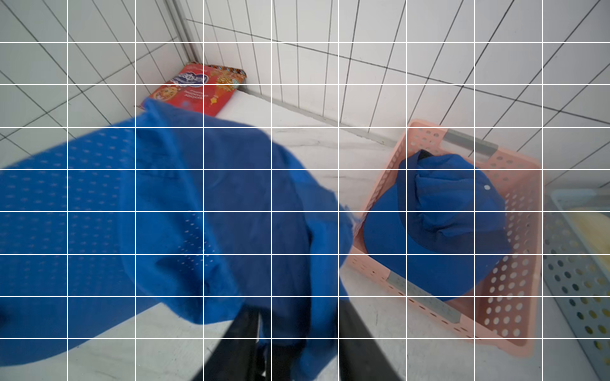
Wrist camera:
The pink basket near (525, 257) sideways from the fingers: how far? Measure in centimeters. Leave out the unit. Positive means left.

-30

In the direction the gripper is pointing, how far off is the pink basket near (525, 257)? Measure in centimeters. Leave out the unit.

16

